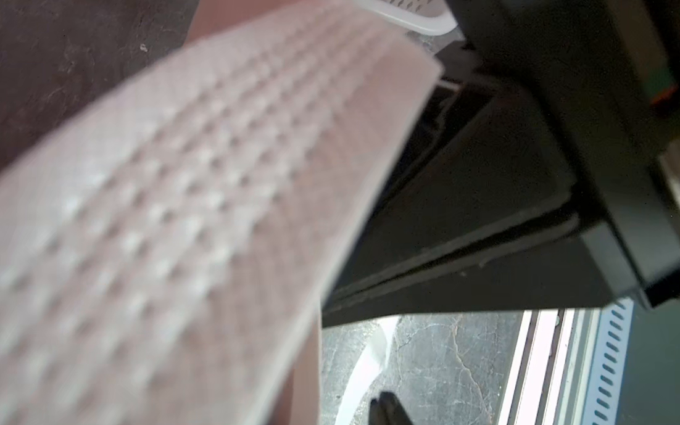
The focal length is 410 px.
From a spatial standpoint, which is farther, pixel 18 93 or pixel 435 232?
pixel 18 93

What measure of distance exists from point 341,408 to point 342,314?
0.282m

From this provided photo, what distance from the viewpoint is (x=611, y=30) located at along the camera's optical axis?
2.87 inches

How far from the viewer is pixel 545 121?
7.8cm

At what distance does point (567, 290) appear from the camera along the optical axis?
9.3 centimetres

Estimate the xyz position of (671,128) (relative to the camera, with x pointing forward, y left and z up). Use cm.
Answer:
(8.0, -6.0, 1.5)

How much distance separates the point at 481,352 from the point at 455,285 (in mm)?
354

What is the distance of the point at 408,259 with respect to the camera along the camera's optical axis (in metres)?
0.097

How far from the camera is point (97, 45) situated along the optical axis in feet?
1.075

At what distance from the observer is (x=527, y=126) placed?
0.254ft

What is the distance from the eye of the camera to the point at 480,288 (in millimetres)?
97

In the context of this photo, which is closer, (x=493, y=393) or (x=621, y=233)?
(x=621, y=233)

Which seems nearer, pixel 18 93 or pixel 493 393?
pixel 18 93

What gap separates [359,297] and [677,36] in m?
0.077

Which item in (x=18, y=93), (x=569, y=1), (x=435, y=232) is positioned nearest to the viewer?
(x=569, y=1)

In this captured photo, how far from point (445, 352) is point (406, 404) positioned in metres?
0.058

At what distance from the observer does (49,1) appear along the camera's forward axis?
318mm

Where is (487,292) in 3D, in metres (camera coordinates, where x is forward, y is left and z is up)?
(0.097, -0.032, -0.016)

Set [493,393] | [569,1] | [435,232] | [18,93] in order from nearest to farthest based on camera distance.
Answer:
[569,1]
[435,232]
[18,93]
[493,393]

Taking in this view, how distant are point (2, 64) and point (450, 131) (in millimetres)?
373

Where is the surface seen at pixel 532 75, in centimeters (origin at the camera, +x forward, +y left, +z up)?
(7.5, -3.4, 2.3)

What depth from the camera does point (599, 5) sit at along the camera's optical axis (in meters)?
0.071

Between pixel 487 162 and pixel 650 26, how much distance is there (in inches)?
1.34
